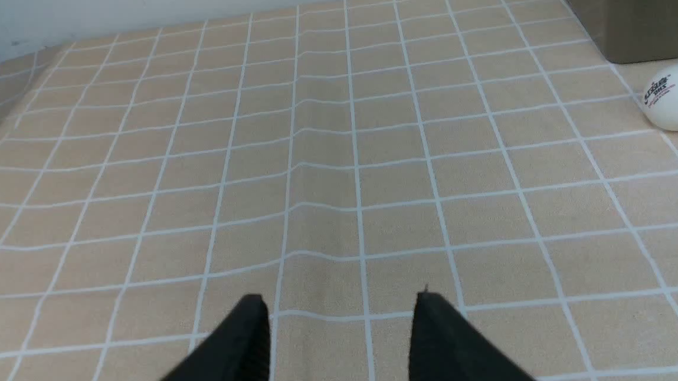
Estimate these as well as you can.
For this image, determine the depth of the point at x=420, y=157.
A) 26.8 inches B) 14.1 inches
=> B
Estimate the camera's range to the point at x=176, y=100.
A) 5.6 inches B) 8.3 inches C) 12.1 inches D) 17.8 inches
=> D
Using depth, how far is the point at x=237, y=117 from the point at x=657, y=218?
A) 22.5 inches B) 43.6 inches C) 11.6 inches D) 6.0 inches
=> C
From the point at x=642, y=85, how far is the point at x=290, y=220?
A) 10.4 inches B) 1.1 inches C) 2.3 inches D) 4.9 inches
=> A
